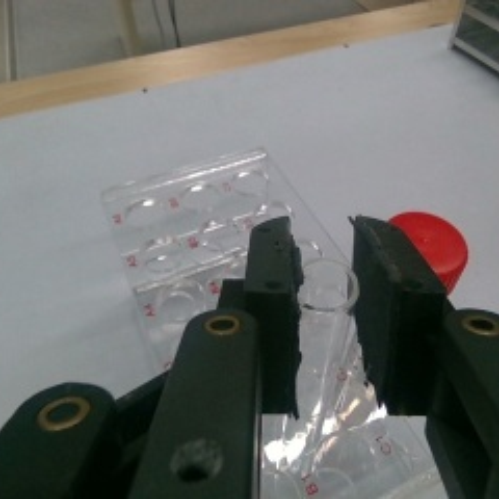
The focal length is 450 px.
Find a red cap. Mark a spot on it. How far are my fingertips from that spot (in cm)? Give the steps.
Where the fingertips would meet: pixel (316, 257), depth ≈ 11.2 cm
Red cap: pixel (433, 244), depth ≈ 8.8 cm
Forward = object depth − fingertip depth = 8.8 − 11.2 = -2.4 cm
Right of the fingertips ≈ 2.1 cm
Down from the fingertips ≈ -0.3 cm
Distance = √(forward² + right² + down²) = √((-2.4)² + 2.1² + (-0.3)²) = 3.2 cm
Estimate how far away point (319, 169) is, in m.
0.319
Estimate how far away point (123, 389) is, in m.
0.212
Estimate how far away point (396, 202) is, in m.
0.297
